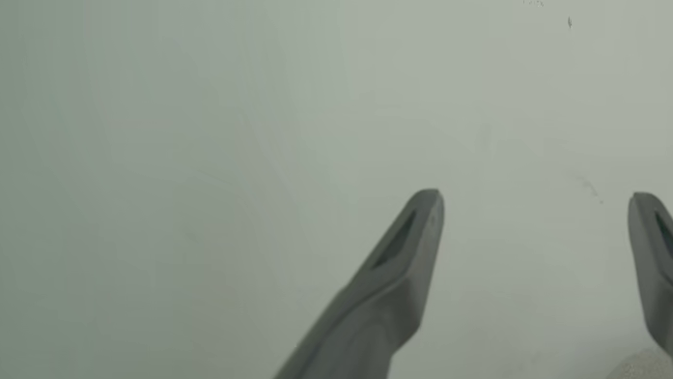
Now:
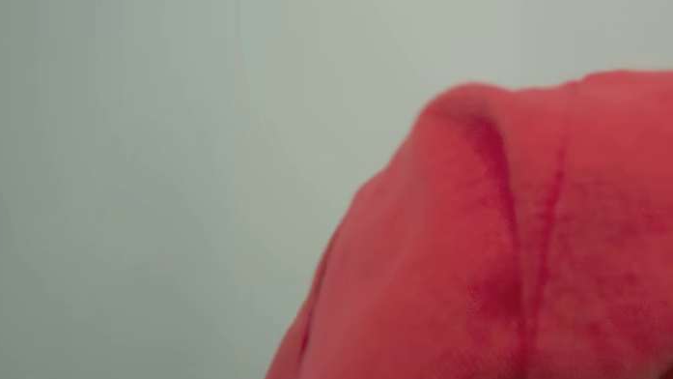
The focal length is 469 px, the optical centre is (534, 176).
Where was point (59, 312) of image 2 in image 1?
[1, 149]
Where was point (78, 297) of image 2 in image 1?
[25, 133]
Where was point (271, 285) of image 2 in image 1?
[268, 161]
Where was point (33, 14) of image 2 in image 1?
out of view
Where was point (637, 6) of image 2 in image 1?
out of view
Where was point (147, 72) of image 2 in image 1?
out of view
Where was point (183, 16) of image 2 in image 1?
out of view
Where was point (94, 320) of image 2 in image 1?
[42, 166]
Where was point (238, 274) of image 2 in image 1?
[227, 139]
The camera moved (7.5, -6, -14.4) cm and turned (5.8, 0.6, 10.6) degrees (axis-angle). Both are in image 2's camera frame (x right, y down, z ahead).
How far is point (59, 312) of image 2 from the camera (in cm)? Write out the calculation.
In image 1: (1, 149)
Lens distortion: too large to triangulate
Estimated depth ≈ 61.3 cm
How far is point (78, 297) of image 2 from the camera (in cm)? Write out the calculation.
In image 1: (25, 133)
Lens distortion: too large to triangulate
Estimated depth ≈ 61.1 cm
